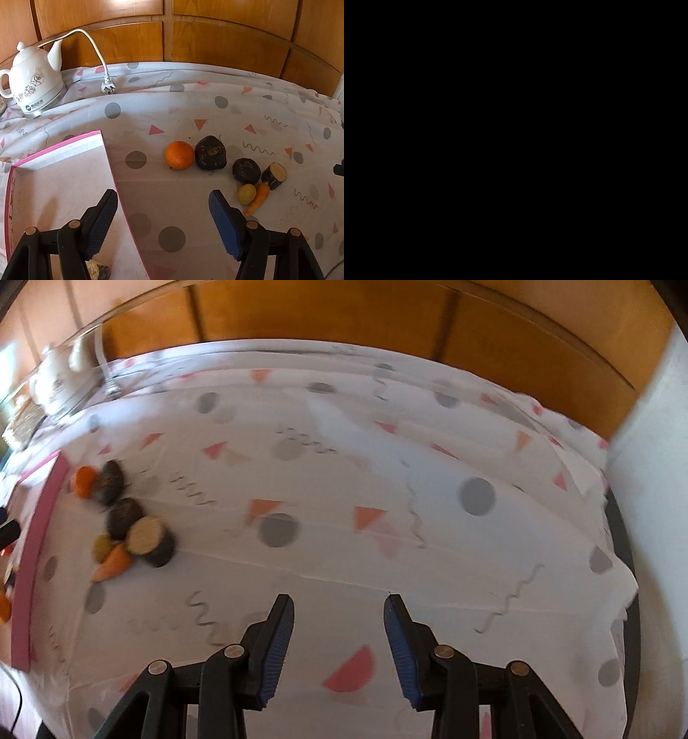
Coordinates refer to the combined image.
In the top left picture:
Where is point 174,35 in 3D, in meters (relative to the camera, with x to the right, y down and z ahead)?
(0.009, -0.272, 0.358)

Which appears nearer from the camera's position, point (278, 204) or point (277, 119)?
point (278, 204)

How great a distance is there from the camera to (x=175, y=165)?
20.6cm

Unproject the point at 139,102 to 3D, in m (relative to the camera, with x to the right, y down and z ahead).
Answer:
(-0.061, -0.071, 0.295)

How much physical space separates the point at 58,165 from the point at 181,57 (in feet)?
1.280

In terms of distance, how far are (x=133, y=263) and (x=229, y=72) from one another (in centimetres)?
47.5

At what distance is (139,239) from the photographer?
0.153 meters

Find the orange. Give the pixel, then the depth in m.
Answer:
(179,155), 0.204 m

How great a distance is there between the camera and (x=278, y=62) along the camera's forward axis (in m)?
0.391

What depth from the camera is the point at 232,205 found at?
0.622 ft

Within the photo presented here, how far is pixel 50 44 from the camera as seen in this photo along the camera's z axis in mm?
313

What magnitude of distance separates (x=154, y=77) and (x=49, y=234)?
1.268ft

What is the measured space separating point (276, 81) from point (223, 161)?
0.411 m

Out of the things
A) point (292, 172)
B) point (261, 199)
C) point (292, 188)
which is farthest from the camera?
point (292, 172)

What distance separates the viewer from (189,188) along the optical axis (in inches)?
7.99

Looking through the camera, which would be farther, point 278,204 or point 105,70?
point 105,70

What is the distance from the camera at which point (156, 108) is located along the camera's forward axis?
0.993 ft

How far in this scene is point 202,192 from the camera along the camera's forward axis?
201 millimetres
